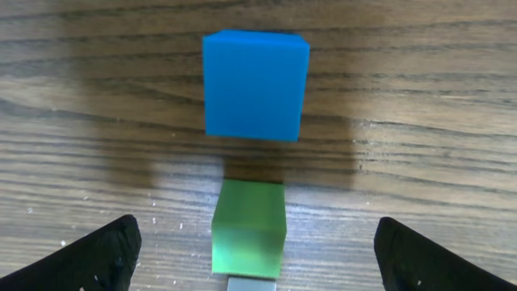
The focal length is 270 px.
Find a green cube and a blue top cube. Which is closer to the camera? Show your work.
Green cube: pixel (248, 222), depth ~ 9.3 cm
Blue top cube: pixel (255, 61), depth ~ 6.8 cm
Compare the depths: 6.8 < 9.3
Closer: blue top cube
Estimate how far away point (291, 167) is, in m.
0.110
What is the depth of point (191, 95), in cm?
9.9
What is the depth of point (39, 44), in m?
0.095
